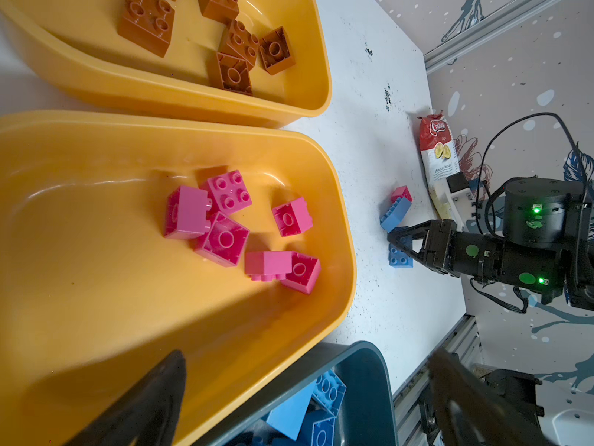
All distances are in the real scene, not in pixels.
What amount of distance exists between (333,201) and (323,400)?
0.197m

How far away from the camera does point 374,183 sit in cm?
42.6

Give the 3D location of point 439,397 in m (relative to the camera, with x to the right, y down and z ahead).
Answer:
(0.050, 0.058, 0.087)

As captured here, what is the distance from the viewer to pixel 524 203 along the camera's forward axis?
26.3 cm

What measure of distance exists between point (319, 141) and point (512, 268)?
283 millimetres

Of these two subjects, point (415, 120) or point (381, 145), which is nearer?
point (381, 145)

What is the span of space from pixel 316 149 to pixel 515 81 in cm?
71.1

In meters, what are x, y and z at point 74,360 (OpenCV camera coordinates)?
(-0.132, 0.076, 0.155)

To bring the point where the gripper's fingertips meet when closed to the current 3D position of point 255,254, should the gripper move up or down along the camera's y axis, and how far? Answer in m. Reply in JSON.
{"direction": "up", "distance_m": 0.023}

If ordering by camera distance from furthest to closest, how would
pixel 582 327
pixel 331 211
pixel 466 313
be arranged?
pixel 466 313
pixel 582 327
pixel 331 211

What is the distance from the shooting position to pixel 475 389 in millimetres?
71

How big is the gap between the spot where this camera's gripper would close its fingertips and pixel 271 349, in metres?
0.110

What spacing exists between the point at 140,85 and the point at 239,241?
120 mm

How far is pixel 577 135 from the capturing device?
53.1 centimetres

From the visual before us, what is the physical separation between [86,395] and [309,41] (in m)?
0.336

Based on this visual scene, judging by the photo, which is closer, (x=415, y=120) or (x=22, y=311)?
(x=22, y=311)

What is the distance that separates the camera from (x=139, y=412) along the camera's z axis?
7.2cm

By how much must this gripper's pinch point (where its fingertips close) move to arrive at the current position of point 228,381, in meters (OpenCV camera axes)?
(-0.048, 0.049, 0.072)

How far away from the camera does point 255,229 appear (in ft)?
0.822

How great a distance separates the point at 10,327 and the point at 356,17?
1.958 feet

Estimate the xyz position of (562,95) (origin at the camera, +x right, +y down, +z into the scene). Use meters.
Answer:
(0.613, -0.275, 0.547)

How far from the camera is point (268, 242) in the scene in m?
0.259

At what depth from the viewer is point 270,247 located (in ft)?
0.854

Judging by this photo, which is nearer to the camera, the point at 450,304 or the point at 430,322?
the point at 430,322

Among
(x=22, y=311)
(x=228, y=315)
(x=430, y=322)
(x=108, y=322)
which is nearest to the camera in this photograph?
(x=22, y=311)

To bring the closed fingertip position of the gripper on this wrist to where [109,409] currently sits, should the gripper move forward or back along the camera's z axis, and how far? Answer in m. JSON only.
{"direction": "back", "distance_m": 0.026}

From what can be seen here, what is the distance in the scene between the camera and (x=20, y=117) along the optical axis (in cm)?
10.8
